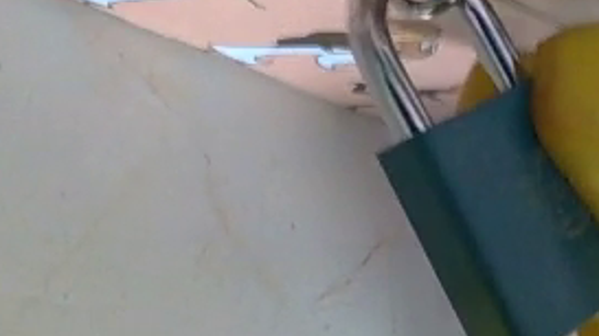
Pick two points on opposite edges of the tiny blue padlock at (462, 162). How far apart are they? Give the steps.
Actual span ≈ 1.6 cm
Endpoints: (398, 196), (532, 126)
Span in the image = √((532 - 398)² + (196 - 126)²) = 151 px
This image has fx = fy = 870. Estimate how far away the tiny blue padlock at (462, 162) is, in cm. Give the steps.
Depth = focal length · actual span / span in the image = 870 · 1.6 / 151 = 9.2 cm
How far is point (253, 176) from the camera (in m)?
0.159
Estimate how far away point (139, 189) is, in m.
0.130
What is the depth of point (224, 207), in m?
0.150
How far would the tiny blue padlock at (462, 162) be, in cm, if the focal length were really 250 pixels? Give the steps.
Depth = focal length · actual span / span in the image = 250 · 1.6 / 151 = 2.6 cm
